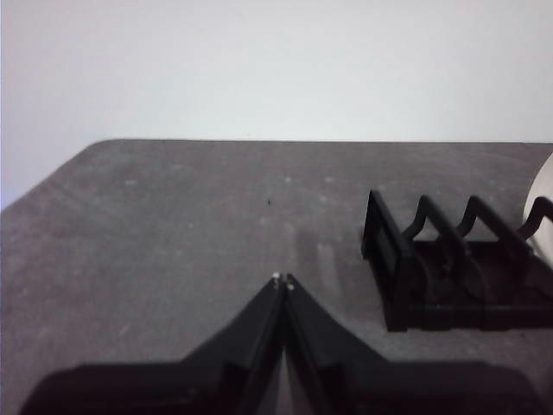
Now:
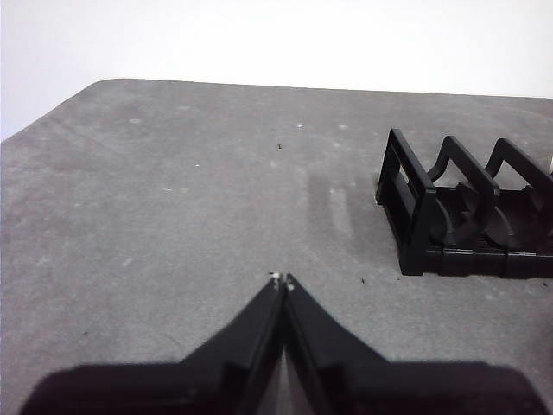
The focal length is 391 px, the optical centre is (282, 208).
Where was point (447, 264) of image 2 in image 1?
[429, 319]
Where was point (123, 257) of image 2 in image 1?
[120, 325]
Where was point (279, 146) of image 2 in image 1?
[269, 202]
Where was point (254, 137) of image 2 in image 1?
[245, 194]
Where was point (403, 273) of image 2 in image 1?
[388, 330]
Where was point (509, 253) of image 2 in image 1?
[486, 307]
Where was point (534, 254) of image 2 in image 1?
[510, 306]
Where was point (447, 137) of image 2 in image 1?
[422, 197]
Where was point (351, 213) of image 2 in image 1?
[338, 268]
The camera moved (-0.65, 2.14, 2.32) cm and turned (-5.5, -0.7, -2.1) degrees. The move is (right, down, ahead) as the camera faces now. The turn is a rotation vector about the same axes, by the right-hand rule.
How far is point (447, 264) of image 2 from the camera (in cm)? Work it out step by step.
Match in image 1: (429, 319)
Lens distortion: small
Without the rotation = (429, 319) rotated by (5.5, 0.7, 2.1) degrees = (428, 285)
Parallax in y = 285 - 264 = 21 px
Pixels from centre = 285 - 208 = 77 px
Depth = (focal length * move down - pixels from centre * move ahead) / parallax = (391 * 2.14 - 77 * 2.32) / 21 = (836.74 - 178.64) / 21 = 658.1 / 21 = 31.3 cm
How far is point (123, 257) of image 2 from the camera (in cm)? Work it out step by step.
Match in image 1: (120, 325)
Lens distortion: small
Without the rotation = (120, 325) rotated by (5.5, 0.7, 2.1) degrees = (126, 279)
Parallax in y = 279 - 257 = 22 px
Pixels from centre = 279 - 208 = 71 px
Depth = (focal length * move down - pixels from centre * move ahead) / parallax = (391 * 2.14 - 71 * 2.32) / 22 = (836.74 - 164.72) / 22 = 672.02 / 22 = 30.5 cm
